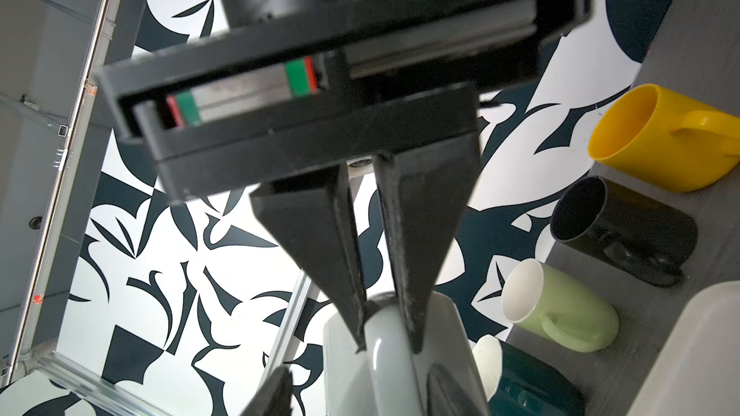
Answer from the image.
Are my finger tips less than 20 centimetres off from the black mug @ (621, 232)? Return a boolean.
false
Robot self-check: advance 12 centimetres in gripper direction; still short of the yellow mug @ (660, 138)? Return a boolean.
true
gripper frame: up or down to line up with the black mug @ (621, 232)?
down
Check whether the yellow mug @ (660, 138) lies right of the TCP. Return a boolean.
true
